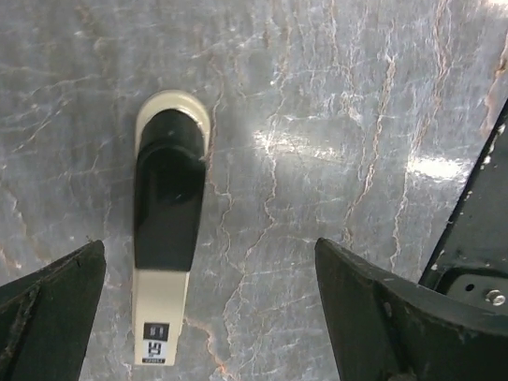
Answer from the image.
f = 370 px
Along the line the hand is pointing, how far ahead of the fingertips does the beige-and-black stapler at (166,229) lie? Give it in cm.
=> about 0.6 cm
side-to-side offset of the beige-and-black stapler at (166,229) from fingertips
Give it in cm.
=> left: 1.7 cm
